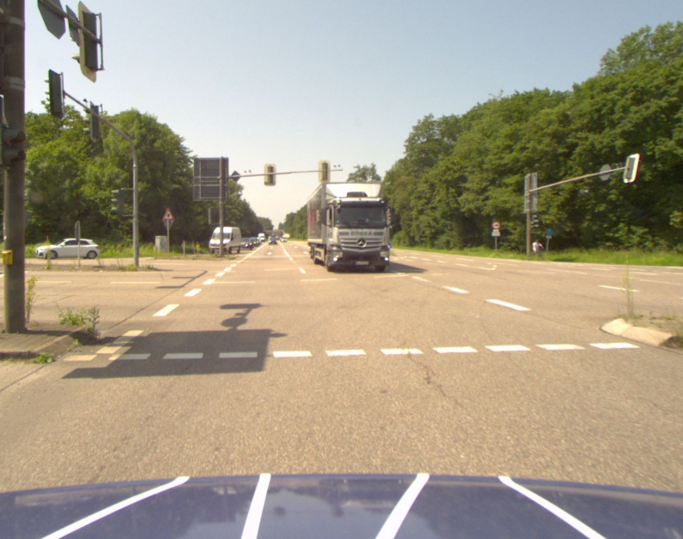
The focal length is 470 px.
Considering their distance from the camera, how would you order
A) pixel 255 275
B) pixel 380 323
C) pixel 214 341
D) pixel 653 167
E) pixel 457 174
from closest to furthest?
pixel 214 341 → pixel 380 323 → pixel 255 275 → pixel 653 167 → pixel 457 174

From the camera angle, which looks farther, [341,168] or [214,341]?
[341,168]

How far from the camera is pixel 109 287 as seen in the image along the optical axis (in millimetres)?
14079

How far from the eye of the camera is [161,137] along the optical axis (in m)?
43.9

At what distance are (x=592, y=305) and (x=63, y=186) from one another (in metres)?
36.3

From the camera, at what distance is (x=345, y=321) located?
29.5 ft

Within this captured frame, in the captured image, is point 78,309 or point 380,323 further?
point 78,309

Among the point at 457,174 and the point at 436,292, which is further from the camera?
the point at 457,174

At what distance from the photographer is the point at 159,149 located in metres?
42.2

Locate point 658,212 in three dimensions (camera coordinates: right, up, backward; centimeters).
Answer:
(2572, 500, -4386)

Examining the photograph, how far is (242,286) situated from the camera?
15017mm

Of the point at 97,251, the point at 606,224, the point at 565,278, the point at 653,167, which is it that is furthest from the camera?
the point at 606,224

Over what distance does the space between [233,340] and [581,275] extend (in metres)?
18.6

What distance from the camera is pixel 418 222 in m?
76.2

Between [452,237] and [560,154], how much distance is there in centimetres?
2104

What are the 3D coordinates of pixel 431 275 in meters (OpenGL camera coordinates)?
(3.31, -0.17, -19.36)

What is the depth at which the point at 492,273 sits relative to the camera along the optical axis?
21.1 m

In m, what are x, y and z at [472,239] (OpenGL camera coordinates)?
(15.56, 3.92, -61.85)

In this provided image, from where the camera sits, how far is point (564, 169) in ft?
147

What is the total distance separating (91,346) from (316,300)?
604 centimetres

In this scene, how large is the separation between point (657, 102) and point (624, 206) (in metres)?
8.30

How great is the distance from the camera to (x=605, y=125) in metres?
43.7

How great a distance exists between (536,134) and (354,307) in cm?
4162
